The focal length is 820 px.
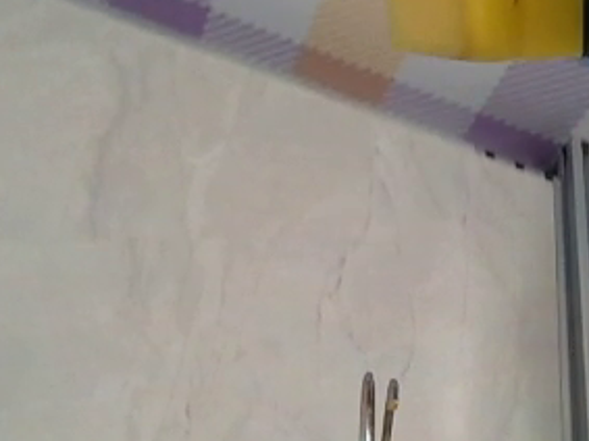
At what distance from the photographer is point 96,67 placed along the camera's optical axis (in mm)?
627

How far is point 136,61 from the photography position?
25.30 inches

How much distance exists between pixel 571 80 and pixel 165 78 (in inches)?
13.84

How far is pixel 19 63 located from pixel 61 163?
0.319ft

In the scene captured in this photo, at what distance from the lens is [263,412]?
49.2cm

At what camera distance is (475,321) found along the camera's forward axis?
58.2 cm

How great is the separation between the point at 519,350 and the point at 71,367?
304 mm

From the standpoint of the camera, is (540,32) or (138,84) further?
(138,84)

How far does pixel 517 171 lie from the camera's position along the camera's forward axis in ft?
2.284

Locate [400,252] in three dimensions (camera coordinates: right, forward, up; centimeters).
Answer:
(7.9, 60.1, -2.4)

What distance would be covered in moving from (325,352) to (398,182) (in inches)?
6.92

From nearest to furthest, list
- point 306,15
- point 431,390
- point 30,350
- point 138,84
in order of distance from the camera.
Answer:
point 30,350 → point 431,390 → point 138,84 → point 306,15

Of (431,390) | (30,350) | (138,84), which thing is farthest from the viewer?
(138,84)

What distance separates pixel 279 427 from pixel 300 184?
0.196m

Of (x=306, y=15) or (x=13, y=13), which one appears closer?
(x=13, y=13)

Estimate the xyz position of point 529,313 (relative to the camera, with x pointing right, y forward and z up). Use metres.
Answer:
(0.176, 0.601, -0.069)

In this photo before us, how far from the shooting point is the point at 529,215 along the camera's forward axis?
66.7 centimetres

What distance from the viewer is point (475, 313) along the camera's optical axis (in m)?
0.586

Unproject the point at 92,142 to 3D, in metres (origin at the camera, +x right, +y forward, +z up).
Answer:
(-0.139, 0.581, 0.055)

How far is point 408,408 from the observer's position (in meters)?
0.521

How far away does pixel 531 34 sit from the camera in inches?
4.69

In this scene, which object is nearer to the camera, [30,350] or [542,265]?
[30,350]

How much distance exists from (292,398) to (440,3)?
421 millimetres
